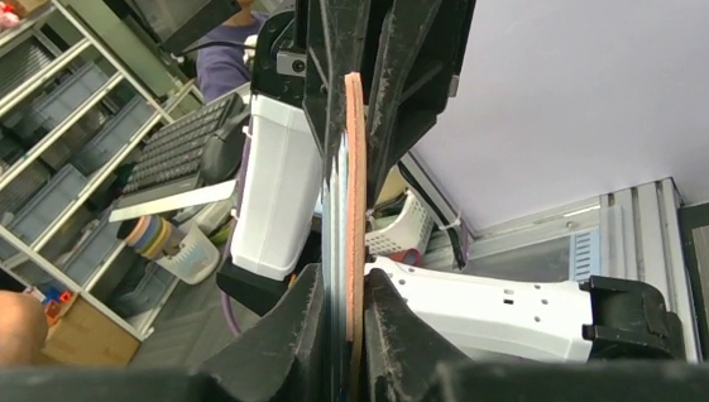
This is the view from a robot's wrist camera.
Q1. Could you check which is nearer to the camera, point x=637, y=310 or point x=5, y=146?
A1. point x=637, y=310

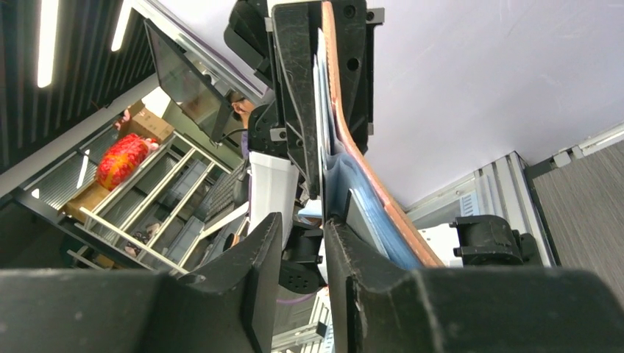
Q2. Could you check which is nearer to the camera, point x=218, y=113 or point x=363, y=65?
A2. point x=363, y=65

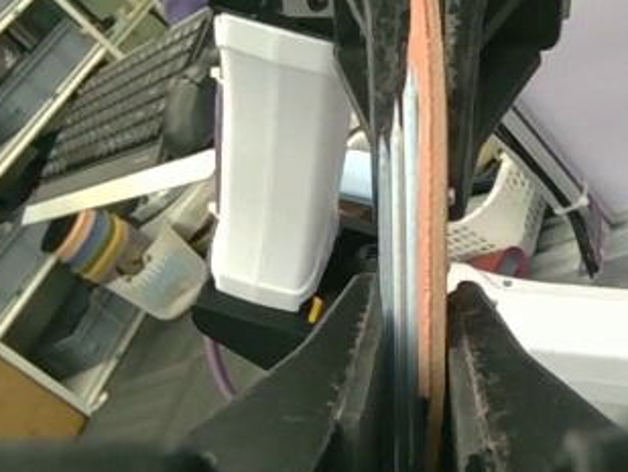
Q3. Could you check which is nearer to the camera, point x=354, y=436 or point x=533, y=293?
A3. point x=354, y=436

